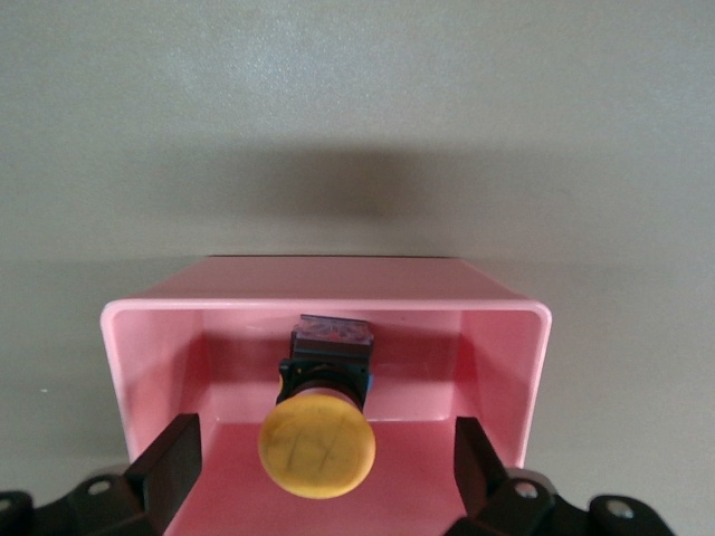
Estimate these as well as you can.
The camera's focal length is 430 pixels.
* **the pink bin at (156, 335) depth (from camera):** 0.16 m.
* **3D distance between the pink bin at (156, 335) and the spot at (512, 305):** 0.13 m.
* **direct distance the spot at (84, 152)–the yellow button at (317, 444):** 0.16 m.
